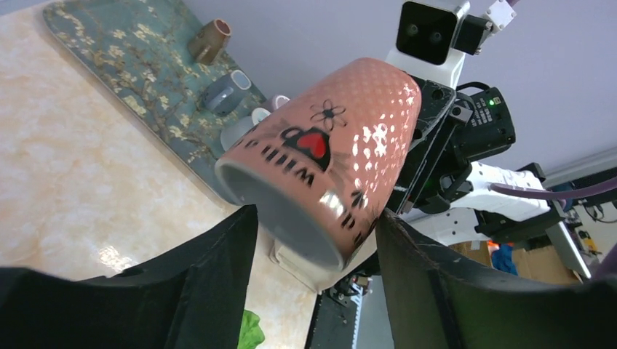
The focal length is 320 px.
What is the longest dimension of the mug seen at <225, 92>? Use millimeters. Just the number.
103
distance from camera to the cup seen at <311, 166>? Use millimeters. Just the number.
110
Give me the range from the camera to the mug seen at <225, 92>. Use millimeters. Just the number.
610
